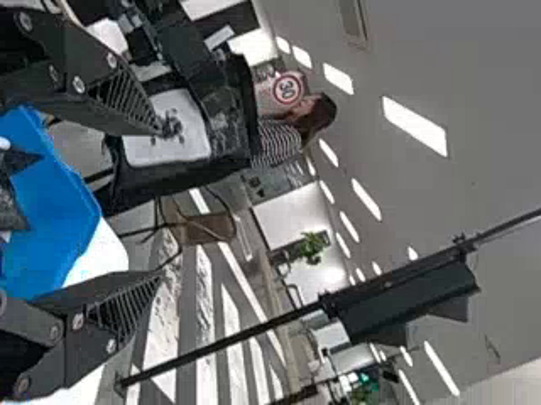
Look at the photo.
What's the depth to the held packet at (60, 213)?
Approximately 0.57 m.

Tell me the distance between the held packet at (60, 213) and the spot at pixel (262, 355).
Approximately 5.15 m.

Which would the camera see as farther away: the spot at pixel (262, 355) or the spot at pixel (53, 274)?
The spot at pixel (262, 355).

What's the z-distance of the spot at pixel (93, 245) from the camera?
Approximately 0.69 m.

Say the depth of the spot at pixel (382, 338).
Approximately 1.84 m.

Which is nearer to the camera, would you say: the spot at pixel (516, 51) or the spot at pixel (247, 387)?
The spot at pixel (516, 51).

At what distance from the camera does the spot at pixel (467, 286) appear?
Approximately 1.79 m.

Distance between the spot at pixel (53, 274) and the spot at pixel (467, 286) please
Approximately 1.86 m.

